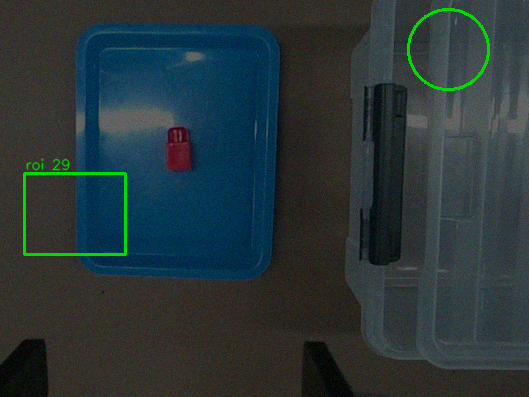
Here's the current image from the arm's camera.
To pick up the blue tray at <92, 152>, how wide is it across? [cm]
26.6
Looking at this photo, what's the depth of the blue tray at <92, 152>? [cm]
59.5
